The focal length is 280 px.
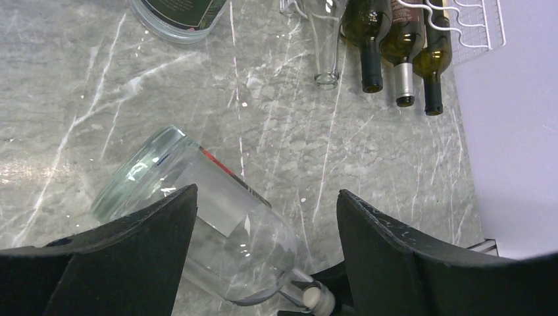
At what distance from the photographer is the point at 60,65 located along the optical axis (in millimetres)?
248

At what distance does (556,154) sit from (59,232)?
0.82m

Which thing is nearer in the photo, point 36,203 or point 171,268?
point 171,268

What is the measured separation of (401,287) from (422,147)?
21.52 inches

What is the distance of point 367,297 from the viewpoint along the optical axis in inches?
3.94

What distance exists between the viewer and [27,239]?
218mm

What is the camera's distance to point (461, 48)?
21.26 inches

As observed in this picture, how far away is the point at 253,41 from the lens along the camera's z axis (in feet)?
1.21

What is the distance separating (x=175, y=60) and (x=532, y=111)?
2.352 ft

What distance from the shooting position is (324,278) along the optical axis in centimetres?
28.1

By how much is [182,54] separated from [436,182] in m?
0.52

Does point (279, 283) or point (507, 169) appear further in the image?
point (507, 169)

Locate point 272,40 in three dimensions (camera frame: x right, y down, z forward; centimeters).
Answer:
(-0.8, -16.3, 38.8)

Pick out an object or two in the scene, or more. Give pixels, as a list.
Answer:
- clear wine bottle [217,220]

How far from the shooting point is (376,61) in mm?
422

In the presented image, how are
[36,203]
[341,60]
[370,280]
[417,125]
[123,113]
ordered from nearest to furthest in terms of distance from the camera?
[370,280] → [36,203] → [123,113] → [341,60] → [417,125]

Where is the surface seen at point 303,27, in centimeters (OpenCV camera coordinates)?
(3.7, -19.8, 42.5)

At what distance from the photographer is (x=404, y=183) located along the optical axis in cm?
50.4
